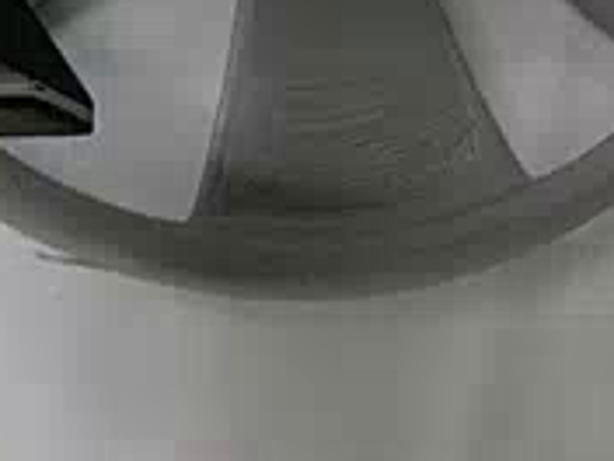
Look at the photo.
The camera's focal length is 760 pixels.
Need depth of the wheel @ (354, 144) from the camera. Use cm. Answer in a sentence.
Relative to the camera, the wheel @ (354, 144) sits at a depth of 21.2 centimeters.
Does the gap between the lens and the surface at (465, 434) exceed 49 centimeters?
nope
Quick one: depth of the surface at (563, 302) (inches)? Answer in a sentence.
From the viewpoint of this photo, the surface at (563, 302) is 8.8 inches away.
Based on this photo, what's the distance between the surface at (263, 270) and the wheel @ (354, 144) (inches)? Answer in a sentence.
In the real scene, the surface at (263, 270) and the wheel @ (354, 144) are separated by 1.9 inches, point to point.
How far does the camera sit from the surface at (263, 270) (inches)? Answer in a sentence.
The surface at (263, 270) appears at a camera distance of 7.4 inches.
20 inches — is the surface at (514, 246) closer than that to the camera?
yep
